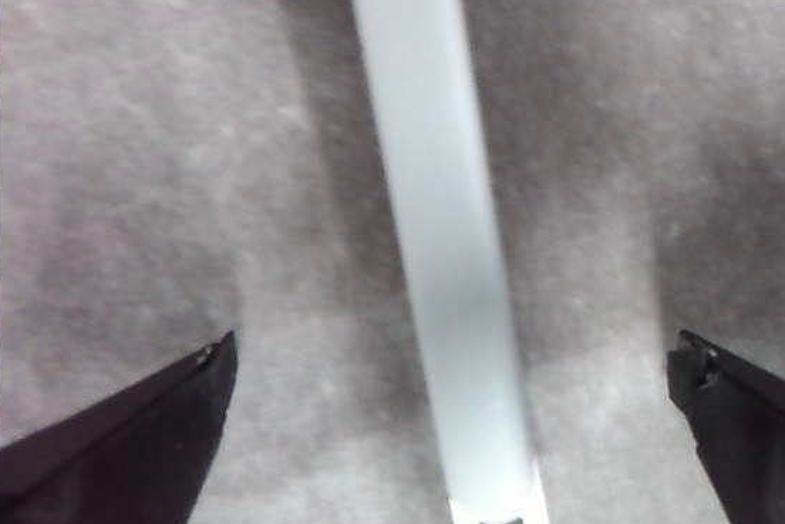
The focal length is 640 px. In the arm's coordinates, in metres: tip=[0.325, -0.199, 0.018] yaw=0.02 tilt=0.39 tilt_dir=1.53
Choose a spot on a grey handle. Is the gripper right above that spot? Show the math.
Grey handle: pixel (438, 239)
Where the gripper would land: (456, 355)
Gap right in the image ≈ -0.004 m
Gap up in the image ≈ 0.024 m
Image right, in the arm's axes = (cos(yaw), sin(yaw)) = (cos(0.02), sin(0.02)) = (1.000, 0.020)
Image up, in the arm's axes = (-sin(yaw), cos(yaw)) = (-0.020, 1.000)
Move = gap right · image right + gap up · image up = -0.004 · (1.000, 0.020) + 0.024 · (-0.020, 1.000) = (-0.004, 0.024) m
Goal = tip + move = (0.325, -0.199) + (-0.004, 0.024) = (0.321, -0.175) m
Distance to move = √((-0.004)² + 0.024²) = 0.024 m
Lined up (within 0.02 m)? 0.024 ≥ 0.02, so no
